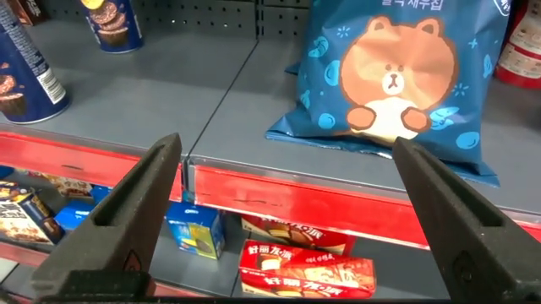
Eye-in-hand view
> how far is the bear-printed bag near (397, 76) from the point at (140, 142) in real life
[cm] Format: JSON
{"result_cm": 25.0}
> Kindly provide the distance between the point at (122, 235) and the point at (342, 282). [cm] Format: JSON
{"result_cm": 48.2}
> Along the viewing direction, how far away is the point at (122, 235) in cm? Format: JSON
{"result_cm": 7.0}
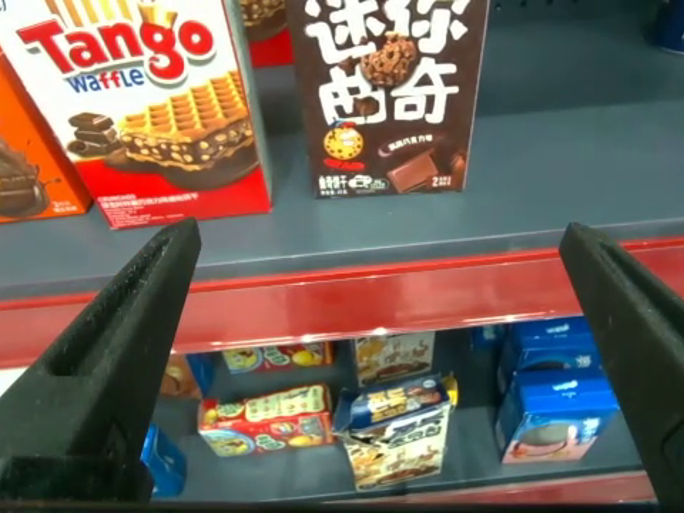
> how far is the shelf near (530, 170) from the point at (559, 116) in real life
[cm] Format: JSON
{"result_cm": 7.1}
> Kindly provide the distance between the point at (170, 261) and the point at (173, 141). [cm] Format: JSON
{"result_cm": 14.9}
> Along the viewing direction, how far away is the shelf near (530, 170) in cm? Format: JSON
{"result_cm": 28.9}
